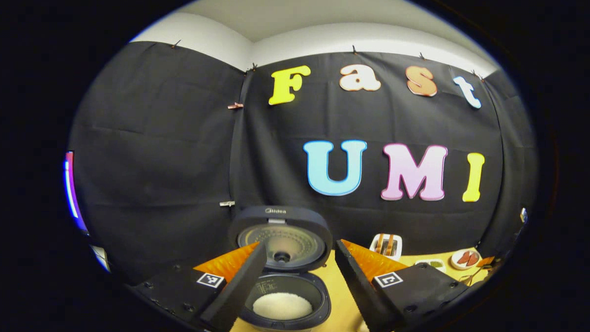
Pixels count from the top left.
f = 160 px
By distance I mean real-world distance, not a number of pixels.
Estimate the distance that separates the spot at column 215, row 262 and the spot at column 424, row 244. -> 35.5 inches
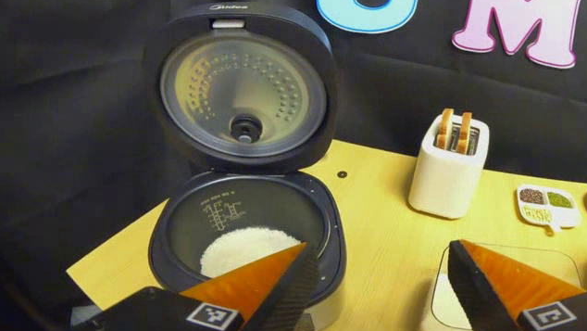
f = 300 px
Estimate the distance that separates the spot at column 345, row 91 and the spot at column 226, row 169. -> 19.4 inches
